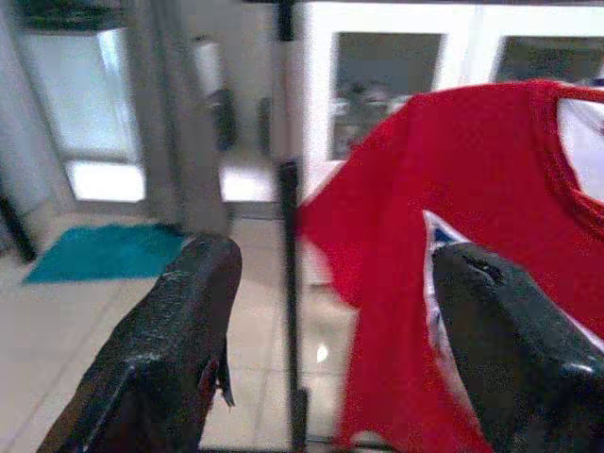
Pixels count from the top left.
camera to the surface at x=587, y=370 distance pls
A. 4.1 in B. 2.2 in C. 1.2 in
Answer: B
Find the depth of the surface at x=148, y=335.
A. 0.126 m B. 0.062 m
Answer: B
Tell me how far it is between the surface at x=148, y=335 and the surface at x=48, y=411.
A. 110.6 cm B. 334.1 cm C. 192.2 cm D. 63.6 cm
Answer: A
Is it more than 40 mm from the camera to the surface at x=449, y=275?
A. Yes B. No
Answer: A
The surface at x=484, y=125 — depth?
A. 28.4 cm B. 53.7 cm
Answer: A
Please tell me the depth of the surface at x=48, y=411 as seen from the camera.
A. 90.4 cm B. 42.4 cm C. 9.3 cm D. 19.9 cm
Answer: A
